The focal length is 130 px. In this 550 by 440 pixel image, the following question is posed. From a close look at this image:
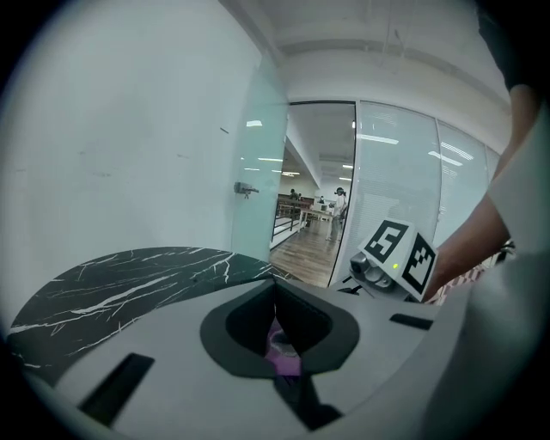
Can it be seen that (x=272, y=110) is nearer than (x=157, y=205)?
No

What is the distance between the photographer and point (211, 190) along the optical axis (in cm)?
82.0

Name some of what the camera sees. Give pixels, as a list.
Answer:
- cloth (282,348)

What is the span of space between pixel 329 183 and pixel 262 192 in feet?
9.778

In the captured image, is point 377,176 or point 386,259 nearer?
point 386,259

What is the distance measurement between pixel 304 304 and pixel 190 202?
82.4 centimetres

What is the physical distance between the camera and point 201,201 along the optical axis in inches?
30.15

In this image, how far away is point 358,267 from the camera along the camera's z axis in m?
0.147

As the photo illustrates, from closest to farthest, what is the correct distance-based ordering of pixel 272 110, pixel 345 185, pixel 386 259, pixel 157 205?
pixel 386 259
pixel 157 205
pixel 272 110
pixel 345 185

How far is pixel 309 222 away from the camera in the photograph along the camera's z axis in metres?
3.942

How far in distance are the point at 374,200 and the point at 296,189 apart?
2.855 meters

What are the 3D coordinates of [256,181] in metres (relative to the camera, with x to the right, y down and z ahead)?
(-0.170, -0.366, 1.248)

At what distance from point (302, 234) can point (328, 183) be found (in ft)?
5.769

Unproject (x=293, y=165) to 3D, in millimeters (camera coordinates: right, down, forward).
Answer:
(575, -1554, 3595)

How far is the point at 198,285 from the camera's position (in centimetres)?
30.5

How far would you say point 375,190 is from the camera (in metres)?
1.235

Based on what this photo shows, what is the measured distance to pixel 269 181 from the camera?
146.1 cm

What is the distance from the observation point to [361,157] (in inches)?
48.42
